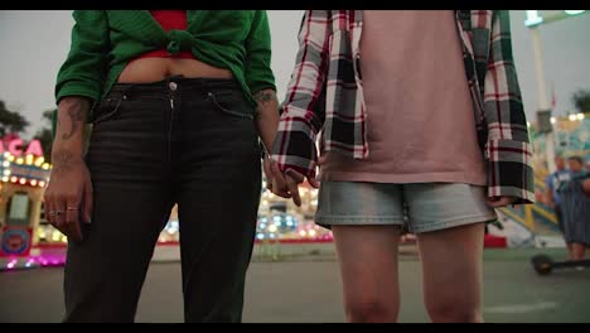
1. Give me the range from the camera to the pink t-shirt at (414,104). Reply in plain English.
Seen from the camera, the pink t-shirt at (414,104) lies at a depth of 138 centimeters.
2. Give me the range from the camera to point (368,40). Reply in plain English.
Seen from the camera, point (368,40) lies at a depth of 142 centimeters.
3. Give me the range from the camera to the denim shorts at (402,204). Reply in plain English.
Seen from the camera, the denim shorts at (402,204) lies at a depth of 138 centimeters.
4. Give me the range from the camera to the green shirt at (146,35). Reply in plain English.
Seen from the camera, the green shirt at (146,35) lies at a depth of 134 centimeters.
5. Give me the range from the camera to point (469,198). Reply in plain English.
Seen from the camera, point (469,198) lies at a depth of 133 centimeters.
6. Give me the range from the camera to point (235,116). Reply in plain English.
Seen from the camera, point (235,116) lies at a depth of 135 centimeters.
